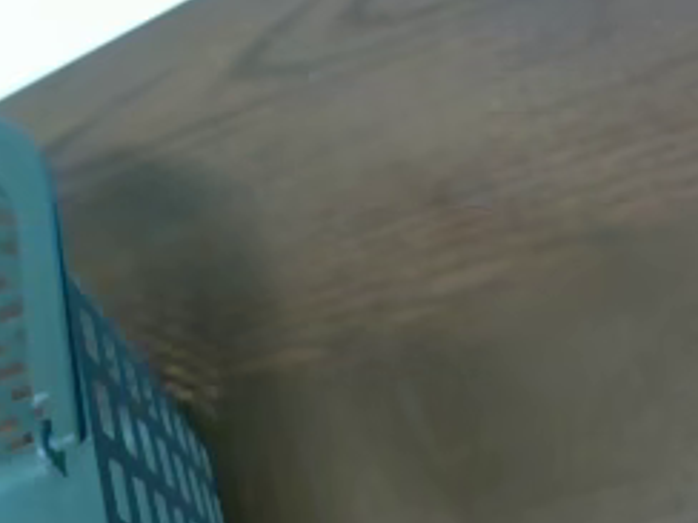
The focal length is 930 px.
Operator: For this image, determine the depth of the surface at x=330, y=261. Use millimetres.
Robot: 613 millimetres
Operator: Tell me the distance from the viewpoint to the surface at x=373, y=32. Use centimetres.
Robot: 69.1 centimetres
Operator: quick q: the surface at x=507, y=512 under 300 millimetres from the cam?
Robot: no
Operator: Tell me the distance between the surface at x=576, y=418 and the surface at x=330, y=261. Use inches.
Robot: 7.0 inches
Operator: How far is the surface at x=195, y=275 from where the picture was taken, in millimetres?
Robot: 636 millimetres
